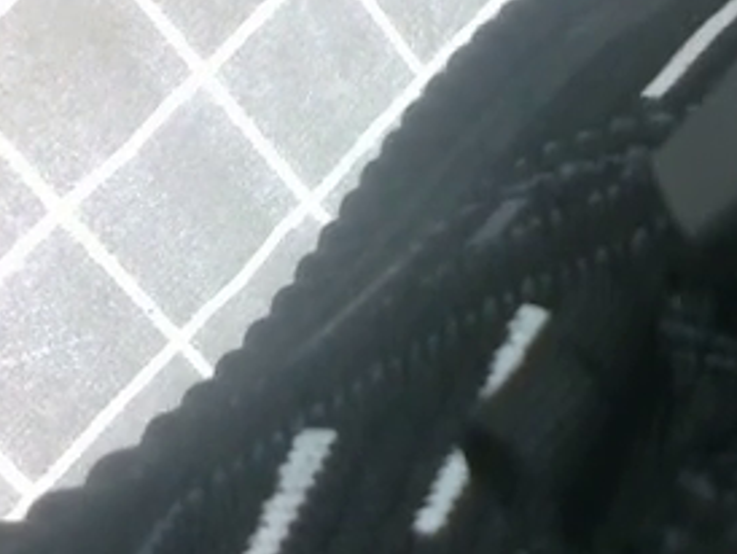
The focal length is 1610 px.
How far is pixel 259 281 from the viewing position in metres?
0.387

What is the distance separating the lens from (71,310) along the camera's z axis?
361 millimetres

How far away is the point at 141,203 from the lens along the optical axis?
37.2cm

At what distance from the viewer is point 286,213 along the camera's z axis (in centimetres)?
39.2

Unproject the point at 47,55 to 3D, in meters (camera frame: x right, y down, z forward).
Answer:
(-0.069, -0.047, 0.362)

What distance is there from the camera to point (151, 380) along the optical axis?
37.0cm

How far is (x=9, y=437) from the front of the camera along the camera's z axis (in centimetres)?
35.2

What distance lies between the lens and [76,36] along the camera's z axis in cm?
36.6

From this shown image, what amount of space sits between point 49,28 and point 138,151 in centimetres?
3.2

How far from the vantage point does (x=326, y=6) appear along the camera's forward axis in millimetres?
402

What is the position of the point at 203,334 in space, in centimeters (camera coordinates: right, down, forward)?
(-3.8, 1.3, 37.8)

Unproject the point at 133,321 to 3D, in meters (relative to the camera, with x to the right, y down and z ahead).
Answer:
(-0.053, 0.010, 0.369)

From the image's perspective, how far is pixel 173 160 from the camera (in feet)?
1.235
